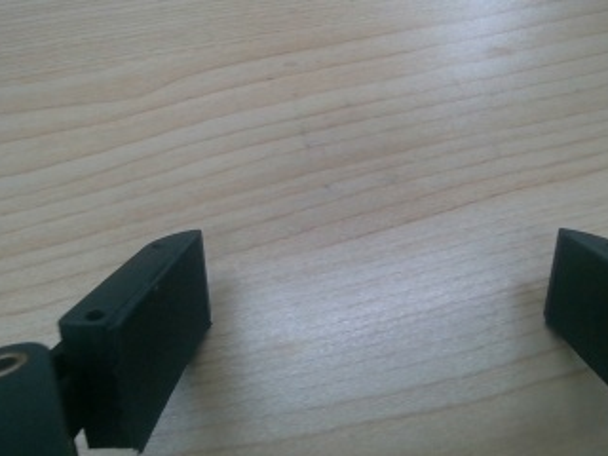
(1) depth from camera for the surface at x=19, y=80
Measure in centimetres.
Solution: 15.1cm or so.
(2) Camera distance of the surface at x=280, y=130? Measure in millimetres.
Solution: Estimated at 134mm.
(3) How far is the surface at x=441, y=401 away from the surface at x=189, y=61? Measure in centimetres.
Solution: Estimated: 13.6cm.
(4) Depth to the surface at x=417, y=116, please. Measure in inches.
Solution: The surface at x=417, y=116 sits about 5.3in away.
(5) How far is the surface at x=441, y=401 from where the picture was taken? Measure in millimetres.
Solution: Estimated at 95mm.
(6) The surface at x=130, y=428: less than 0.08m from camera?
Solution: yes
